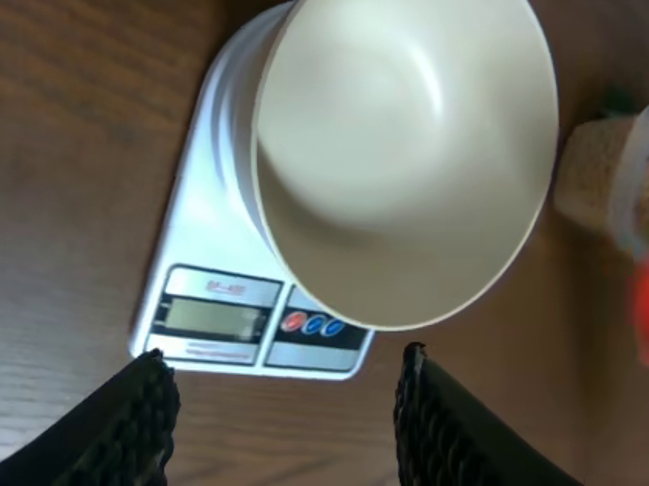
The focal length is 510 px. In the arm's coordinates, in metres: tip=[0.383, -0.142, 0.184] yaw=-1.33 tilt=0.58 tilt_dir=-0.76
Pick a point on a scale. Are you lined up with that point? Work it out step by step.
Scale: pixel (230, 318)
Where the gripper would land: (112, 222)
Offset right in the picture ≈ 0.057 m
Offset up in the picture ≈ -0.055 m
Picture right, in the arm's axes = (cos(yaw), sin(yaw)) = (cos(-1.33), sin(-1.33)) = (0.238, -0.971)
Picture up, in the arm's axes = (-sin(yaw), cos(yaw)) = (0.971, 0.238)
Move = offset right × picture right + offset up × picture up = 0.057 × (0.238, -0.971) + (-0.055) × (0.971, 0.238) = (-0.040, -0.068) m
Goal = tip + move = (0.383, -0.142) + (-0.040, -0.068) = (0.343, -0.210) m
Distance to move = √((-0.040)² + (-0.068)²) = 0.079 m
Lined up (within 0.02 m)? 0.079 ≥ 0.02, so no
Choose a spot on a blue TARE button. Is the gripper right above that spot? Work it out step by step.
Blue TARE button: pixel (315, 322)
Where the gripper would land: (112, 222)
Offset right in the picture ≈ 0.112 m
Offset up in the picture ≈ -0.068 m
Picture right, in the arm's axes = (cos(yaw), sin(yaw)) = (cos(-1.33), sin(-1.33)) = (0.238, -0.971)
Picture up, in the arm's axes = (-sin(yaw), cos(yaw)) = (0.971, 0.238)
Move = offset right × picture right + offset up × picture up = 0.112 × (0.238, -0.971) + (-0.068) × (0.971, 0.238) = (-0.039, -0.125) m
Goal = tip + move = (0.383, -0.142) + (-0.039, -0.125) = (0.344, -0.267) m
Distance to move = √((-0.039)² + (-0.125)²) = 0.131 m
Lined up (within 0.02 m)? 0.131 ≥ 0.02, so no
